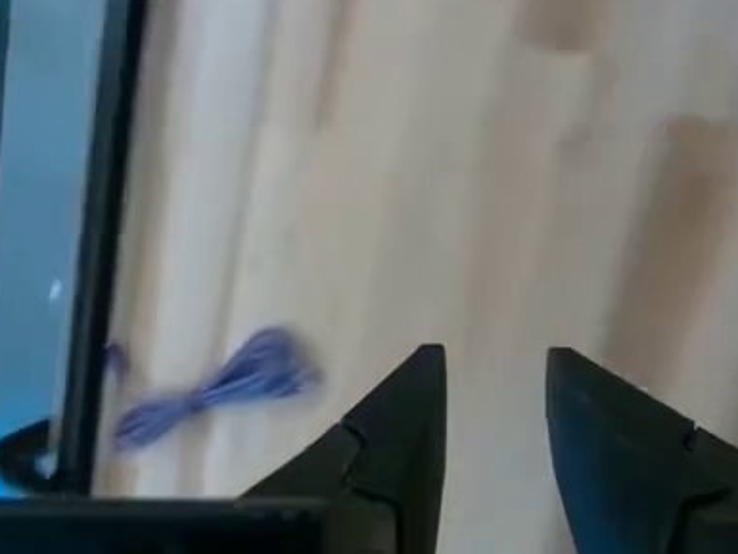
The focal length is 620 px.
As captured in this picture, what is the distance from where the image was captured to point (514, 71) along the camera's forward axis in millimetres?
309

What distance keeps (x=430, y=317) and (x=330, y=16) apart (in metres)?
0.177

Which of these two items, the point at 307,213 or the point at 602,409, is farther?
the point at 307,213

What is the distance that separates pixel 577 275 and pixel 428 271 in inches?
3.21

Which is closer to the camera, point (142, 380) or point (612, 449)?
point (612, 449)

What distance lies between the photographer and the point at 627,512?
0.223ft

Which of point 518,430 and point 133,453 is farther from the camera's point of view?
point 133,453

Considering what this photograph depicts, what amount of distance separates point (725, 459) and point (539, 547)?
30.6cm

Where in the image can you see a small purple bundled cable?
[213, 388]

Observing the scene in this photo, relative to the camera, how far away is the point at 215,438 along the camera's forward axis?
1.395ft

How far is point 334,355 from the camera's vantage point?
377 millimetres

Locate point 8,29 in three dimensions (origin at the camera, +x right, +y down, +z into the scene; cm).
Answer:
(-104.8, -72.5, 193.2)

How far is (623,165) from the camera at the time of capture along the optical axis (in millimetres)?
291

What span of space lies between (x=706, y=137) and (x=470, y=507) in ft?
0.764

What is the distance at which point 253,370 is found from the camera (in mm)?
391

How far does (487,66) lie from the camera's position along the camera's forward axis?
31.5 centimetres

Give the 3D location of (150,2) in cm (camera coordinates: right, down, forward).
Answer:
(-13.5, -17.2, 40.4)

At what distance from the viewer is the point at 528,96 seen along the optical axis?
12.12 inches
